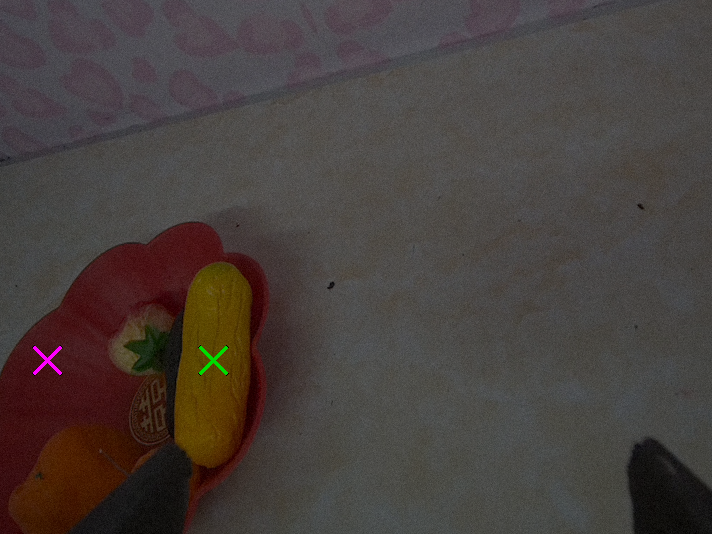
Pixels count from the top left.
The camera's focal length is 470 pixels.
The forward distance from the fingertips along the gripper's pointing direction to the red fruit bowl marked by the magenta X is 241 mm.
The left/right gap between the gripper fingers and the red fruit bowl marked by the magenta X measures 298 mm to the left.
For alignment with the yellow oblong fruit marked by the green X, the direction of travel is left.
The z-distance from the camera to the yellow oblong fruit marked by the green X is 308 mm.
